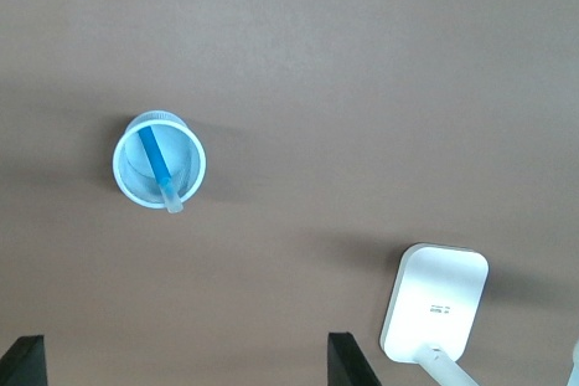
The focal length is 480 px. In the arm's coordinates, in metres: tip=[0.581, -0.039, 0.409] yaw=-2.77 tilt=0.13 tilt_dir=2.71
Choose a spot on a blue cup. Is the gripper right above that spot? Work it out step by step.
Blue cup: pixel (160, 160)
Spot straight below the gripper: (174, 149)
Error right in the picture ≈ -0.016 m
Error up in the picture ≈ -0.001 m
Picture right, in the arm's axes = (cos(yaw), sin(yaw)) = (cos(-2.77), sin(-2.77)) = (-0.932, -0.363)
Picture up, in the arm's axes = (-sin(yaw), cos(yaw)) = (0.363, -0.932)
Move = error right × picture right + error up × picture up = -0.016 × (-0.932, -0.363) + (-0.001) × (0.363, -0.932) = (0.015, 0.007) m
Goal = tip + move = (0.581, -0.039) + (0.015, 0.007) = (0.596, -0.032) m
Length of the move = √(0.015² + 0.007²) = 0.017 m
Lined up (within 0.02 m)? 0.017 < 0.02, so yes
